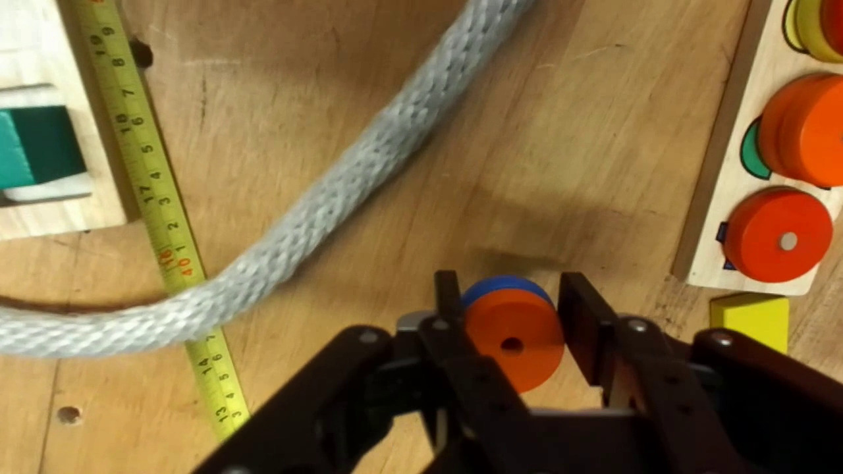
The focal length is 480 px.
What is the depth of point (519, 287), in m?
0.166
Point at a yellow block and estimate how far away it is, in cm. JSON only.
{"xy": [751, 313], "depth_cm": 20.6}
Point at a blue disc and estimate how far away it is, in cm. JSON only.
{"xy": [508, 282], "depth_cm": 17.0}
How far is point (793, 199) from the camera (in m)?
0.179
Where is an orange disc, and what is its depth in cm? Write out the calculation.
Location: (514, 328)
Endpoints: (483, 296), (555, 369)
Size in pixels = sqrt((555 - 483)^2 + (369 - 296)^2) = 103 px
Real size: about 3.5 cm
Distance from the camera = focal length * real size / size in pixels = 480 * 3.5 / 103 = 16.3 cm
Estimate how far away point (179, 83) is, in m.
0.176
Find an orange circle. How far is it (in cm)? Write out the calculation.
Location: (812, 122)
Endpoints: (810, 83), (810, 182)
Size in pixels = 182 - 83 = 99 px
Real size: about 3.3 cm
Distance from the camera = focal length * real size / size in pixels = 480 * 3.3 / 99 = 16.0 cm
